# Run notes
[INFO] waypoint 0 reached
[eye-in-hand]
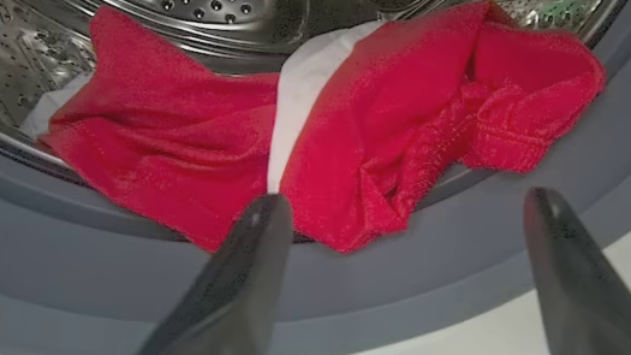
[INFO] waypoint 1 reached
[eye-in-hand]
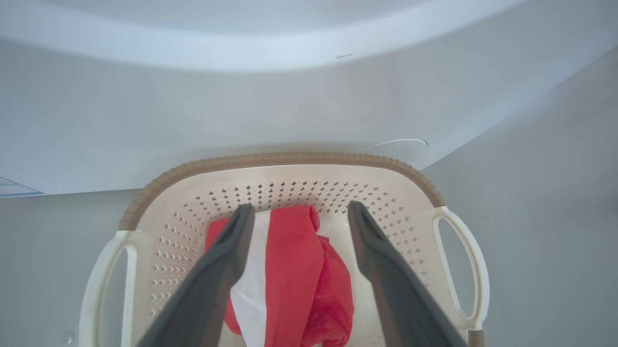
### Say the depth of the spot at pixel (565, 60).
About 0.158 m.

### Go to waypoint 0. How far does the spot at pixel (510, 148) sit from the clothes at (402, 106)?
About 0.049 m.

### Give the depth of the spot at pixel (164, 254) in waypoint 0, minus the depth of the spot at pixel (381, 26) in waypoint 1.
0.099 m.

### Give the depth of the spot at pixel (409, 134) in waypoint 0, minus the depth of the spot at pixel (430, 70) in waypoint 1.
0.077 m.

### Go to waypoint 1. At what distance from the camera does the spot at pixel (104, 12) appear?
About 0.124 m.

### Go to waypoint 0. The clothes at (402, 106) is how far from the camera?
About 0.246 m.

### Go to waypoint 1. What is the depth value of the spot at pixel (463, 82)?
About 0.181 m.

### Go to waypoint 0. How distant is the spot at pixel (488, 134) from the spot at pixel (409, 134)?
About 0.034 m.

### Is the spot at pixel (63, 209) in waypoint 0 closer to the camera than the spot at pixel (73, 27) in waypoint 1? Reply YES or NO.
NO.

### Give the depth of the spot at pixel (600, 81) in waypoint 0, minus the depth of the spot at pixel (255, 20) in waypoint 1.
0.069 m.

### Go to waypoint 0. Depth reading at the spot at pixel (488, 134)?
About 0.234 m.

